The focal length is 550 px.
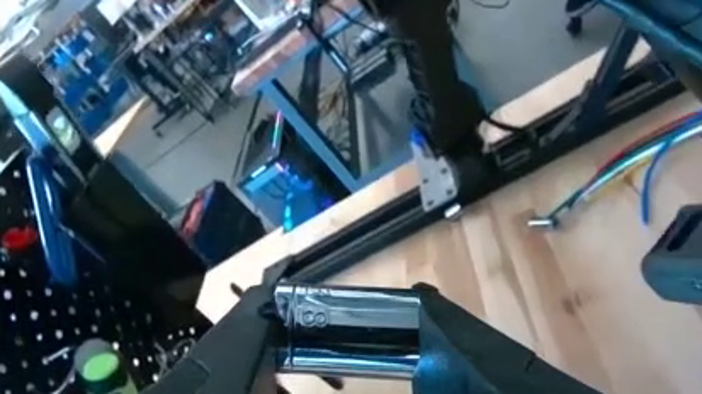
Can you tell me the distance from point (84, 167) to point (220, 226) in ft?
7.35

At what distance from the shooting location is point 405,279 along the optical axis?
2.351 ft

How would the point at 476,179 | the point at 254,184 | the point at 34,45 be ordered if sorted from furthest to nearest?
the point at 34,45 > the point at 254,184 > the point at 476,179

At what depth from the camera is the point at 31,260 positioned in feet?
1.34

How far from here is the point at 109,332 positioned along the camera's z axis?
436 millimetres

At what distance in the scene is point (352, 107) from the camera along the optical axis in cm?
273.1

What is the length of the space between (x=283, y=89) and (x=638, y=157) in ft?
5.19

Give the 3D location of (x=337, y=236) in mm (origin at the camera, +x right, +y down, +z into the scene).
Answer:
(-23, 62, 848)

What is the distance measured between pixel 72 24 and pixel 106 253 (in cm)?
528.0

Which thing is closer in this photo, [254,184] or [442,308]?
[442,308]

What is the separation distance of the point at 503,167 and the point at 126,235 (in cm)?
49.0

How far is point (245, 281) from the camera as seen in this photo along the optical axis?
984mm

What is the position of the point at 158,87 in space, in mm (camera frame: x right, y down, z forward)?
(-1904, -1083, 5337)

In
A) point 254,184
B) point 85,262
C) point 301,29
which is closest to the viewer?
point 85,262

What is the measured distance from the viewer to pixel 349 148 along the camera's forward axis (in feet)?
7.93

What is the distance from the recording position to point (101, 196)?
395 mm

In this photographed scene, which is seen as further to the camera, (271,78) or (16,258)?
(271,78)

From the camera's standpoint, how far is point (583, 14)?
94.08 inches

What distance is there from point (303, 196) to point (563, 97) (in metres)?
1.54

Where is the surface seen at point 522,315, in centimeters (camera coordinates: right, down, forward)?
(17.1, 11.9, 56.6)

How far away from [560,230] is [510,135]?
0.19 meters

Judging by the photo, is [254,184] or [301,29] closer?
[301,29]

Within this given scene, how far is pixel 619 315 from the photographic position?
0.50 m
